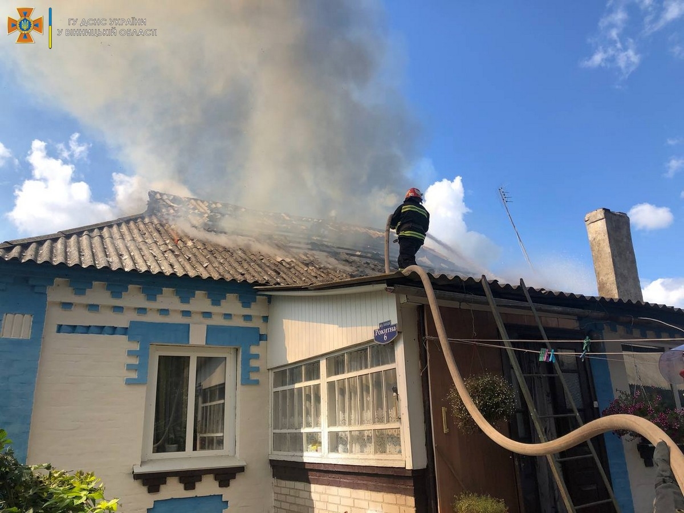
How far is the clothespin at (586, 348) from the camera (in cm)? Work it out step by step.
Endpoints: (588, 336), (583, 360)
True size: about 25.6 cm
Size in pixels = sqrt((588 - 583)^2 + (360 - 336)^2) = 25 px
Focal length: about 510 px
Depth = focal length * true size / size in pixels = 510 * 25.6 / 25 = 522.2 cm
